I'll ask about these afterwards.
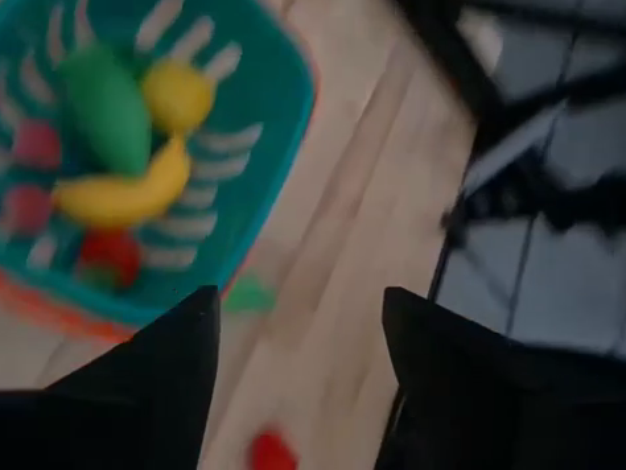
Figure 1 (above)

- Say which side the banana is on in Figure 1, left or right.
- Left.
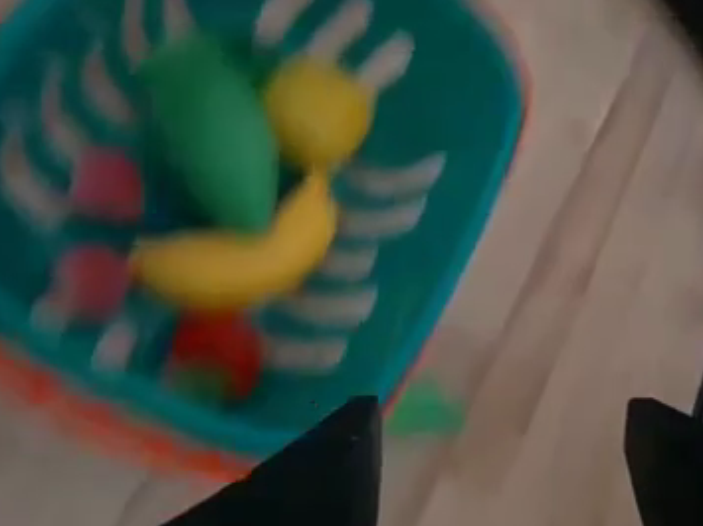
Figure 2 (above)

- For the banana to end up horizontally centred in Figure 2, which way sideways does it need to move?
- Right.
